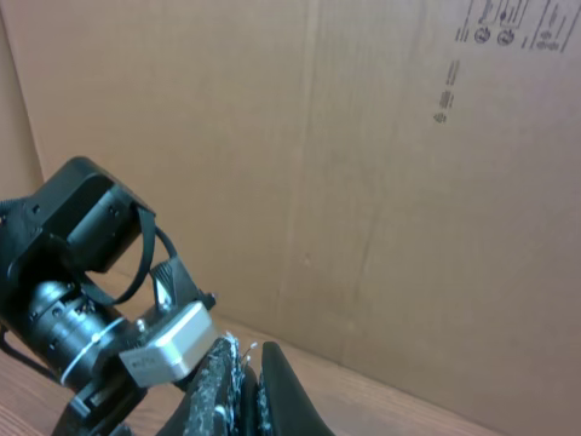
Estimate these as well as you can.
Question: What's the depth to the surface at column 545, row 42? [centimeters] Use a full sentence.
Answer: The surface at column 545, row 42 lies at roughly 44.8 cm from the camera.

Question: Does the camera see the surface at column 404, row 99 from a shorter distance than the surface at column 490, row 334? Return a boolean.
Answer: True

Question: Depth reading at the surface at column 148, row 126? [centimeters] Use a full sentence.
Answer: In this image, the depth of the surface at column 148, row 126 is roughly 73.2 cm.

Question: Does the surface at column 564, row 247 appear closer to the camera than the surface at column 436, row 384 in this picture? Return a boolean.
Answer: True

